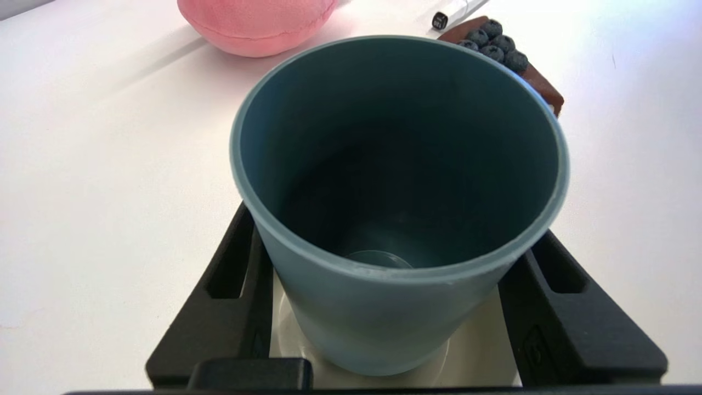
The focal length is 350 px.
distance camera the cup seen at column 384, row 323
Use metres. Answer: That's 0.081 m.
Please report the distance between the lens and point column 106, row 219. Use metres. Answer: That's 0.238 m.
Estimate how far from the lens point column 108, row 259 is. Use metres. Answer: It's about 0.223 m away.
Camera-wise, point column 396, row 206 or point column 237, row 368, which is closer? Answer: Point column 237, row 368 is in front.
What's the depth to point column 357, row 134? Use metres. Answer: The camera is 0.130 m from point column 357, row 134.
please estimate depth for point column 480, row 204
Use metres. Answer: Depth: 0.121 m.
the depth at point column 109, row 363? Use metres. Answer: Around 0.191 m.
